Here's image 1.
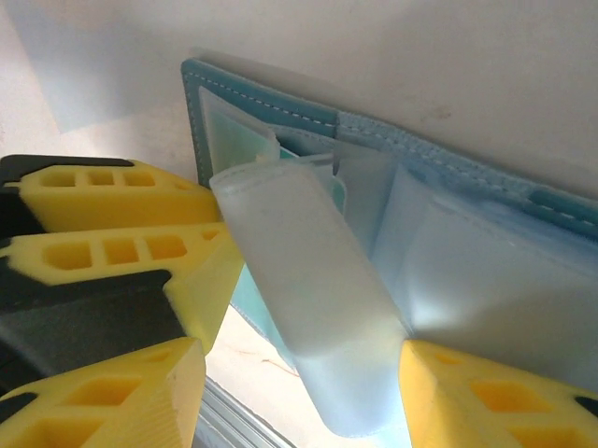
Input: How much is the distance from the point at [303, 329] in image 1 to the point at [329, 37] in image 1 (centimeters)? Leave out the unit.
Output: 6.7
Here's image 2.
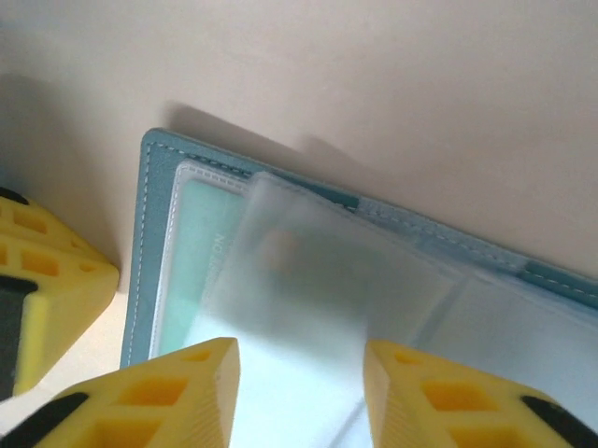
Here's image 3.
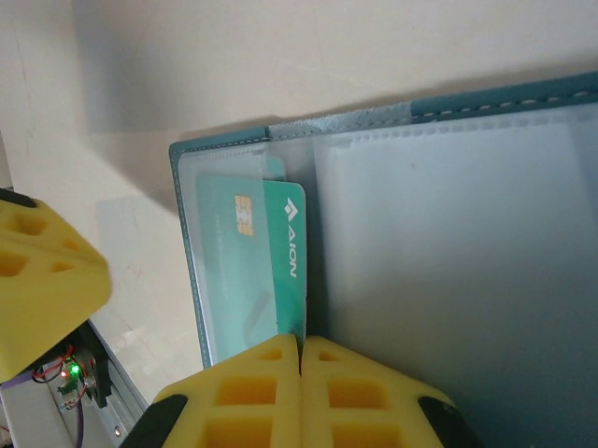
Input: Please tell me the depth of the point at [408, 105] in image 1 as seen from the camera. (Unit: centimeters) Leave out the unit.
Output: 7.5
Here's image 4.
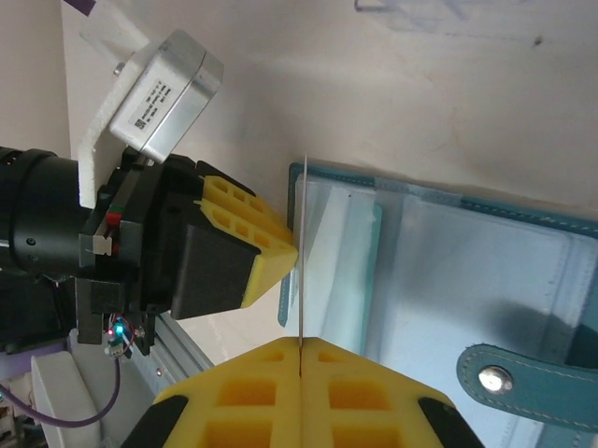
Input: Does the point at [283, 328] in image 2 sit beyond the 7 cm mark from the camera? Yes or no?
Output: Yes
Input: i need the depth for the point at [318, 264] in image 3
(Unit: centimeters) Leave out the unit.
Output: 9.4
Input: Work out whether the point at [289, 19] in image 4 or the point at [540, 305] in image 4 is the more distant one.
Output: point at [289, 19] in image 4
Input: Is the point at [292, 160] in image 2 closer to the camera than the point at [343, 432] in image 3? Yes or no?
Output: No
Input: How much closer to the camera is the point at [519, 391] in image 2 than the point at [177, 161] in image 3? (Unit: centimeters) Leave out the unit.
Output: 7.2
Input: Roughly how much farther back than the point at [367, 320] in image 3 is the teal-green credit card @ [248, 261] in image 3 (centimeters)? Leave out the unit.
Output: 2.5
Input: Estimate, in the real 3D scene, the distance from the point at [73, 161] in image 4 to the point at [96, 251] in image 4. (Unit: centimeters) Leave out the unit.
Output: 5.8
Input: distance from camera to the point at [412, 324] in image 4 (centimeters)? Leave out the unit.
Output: 16.9
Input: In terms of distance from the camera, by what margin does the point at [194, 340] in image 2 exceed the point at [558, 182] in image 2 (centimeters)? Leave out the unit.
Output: 3.7
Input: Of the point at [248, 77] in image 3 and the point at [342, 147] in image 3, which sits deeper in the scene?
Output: point at [248, 77] in image 3
